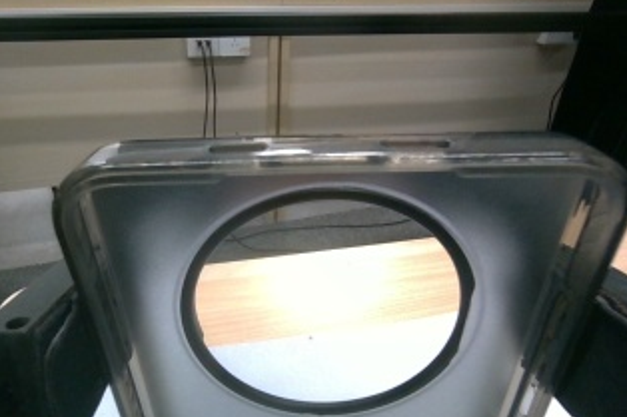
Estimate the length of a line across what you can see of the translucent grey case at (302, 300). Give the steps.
Real size ≈ 7.8 cm
Opposite edges: (86, 300), (588, 300)
Apparent size = 588 - 86 = 502 px
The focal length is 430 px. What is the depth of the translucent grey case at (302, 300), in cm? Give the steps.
Depth = focal length · real size / apparent size = 430 · 7.8 / 502 = 6.7 cm
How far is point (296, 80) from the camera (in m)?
1.299
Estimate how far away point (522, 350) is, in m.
0.073
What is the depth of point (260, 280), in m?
0.312
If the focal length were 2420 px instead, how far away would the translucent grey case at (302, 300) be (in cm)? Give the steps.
Depth = focal length · real size / apparent size = 2420 · 7.8 / 502 = 37.6 cm
